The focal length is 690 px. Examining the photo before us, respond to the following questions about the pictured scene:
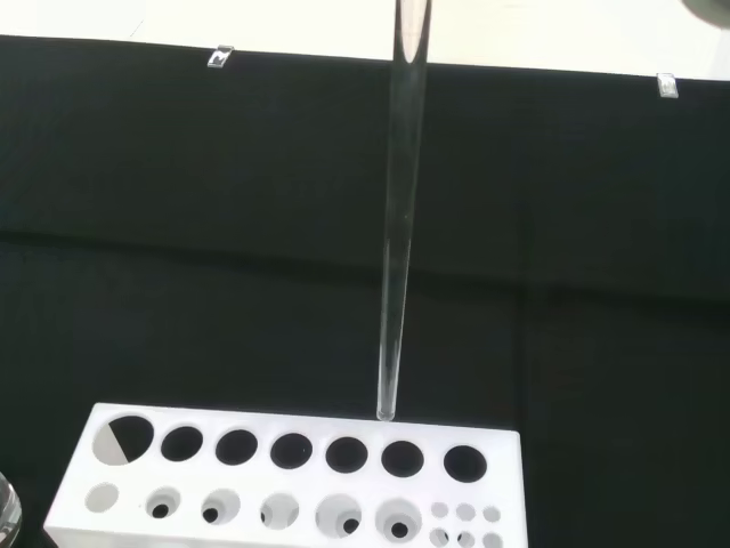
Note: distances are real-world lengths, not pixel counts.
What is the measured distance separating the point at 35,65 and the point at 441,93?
0.471 metres

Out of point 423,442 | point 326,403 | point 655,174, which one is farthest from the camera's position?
point 655,174

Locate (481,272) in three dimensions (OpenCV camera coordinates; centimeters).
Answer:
(9.4, -0.2, 57.3)

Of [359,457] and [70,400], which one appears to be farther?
[70,400]

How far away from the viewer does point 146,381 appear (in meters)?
0.501

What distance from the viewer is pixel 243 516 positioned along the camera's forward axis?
1.101 feet

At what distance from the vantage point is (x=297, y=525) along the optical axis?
0.332 meters

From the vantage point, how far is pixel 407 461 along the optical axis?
0.361 meters

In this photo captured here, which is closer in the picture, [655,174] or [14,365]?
[14,365]

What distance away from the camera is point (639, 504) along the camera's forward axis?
43.3cm

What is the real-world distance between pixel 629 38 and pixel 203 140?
19.58 inches

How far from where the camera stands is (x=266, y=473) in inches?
13.76

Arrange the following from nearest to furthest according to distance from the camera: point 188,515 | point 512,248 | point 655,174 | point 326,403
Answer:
point 188,515 < point 326,403 < point 512,248 < point 655,174

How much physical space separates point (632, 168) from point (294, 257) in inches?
13.18

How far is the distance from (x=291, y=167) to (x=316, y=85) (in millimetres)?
151

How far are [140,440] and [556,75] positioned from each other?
0.614 meters

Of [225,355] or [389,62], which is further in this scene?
[389,62]

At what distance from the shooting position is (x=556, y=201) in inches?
24.99

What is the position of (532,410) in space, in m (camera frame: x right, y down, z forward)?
(0.112, 0.093, 0.480)

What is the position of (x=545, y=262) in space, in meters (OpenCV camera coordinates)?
(0.147, -0.011, 0.580)

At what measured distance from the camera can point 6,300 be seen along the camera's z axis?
21.94 inches

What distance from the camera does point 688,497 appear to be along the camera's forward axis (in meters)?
0.435

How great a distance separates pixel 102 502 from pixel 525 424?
0.268 m
